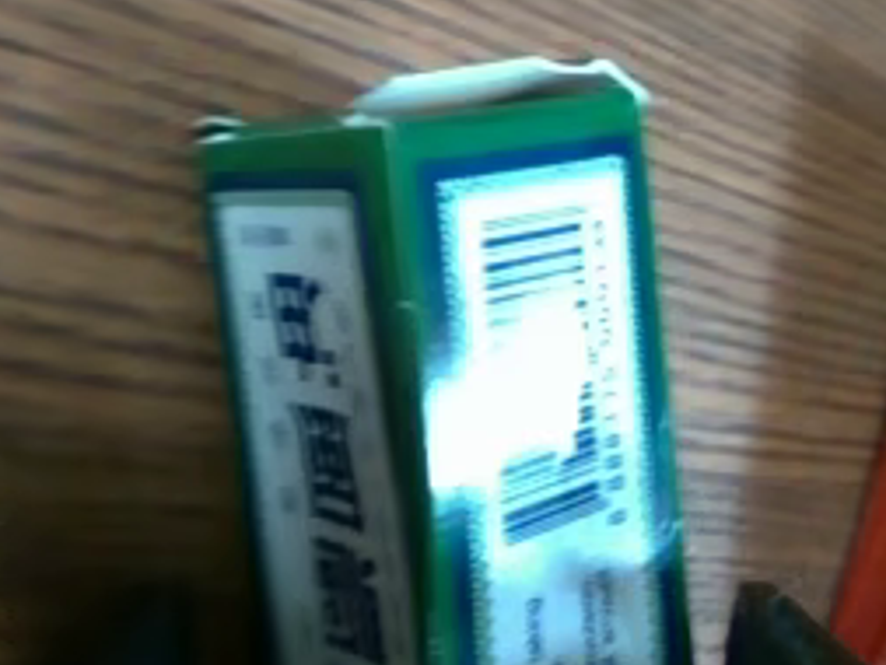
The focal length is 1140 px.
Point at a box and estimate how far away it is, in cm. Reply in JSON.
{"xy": [432, 218], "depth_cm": 7.5}
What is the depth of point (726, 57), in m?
0.15
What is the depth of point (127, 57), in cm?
9.7
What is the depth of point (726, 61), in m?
0.15
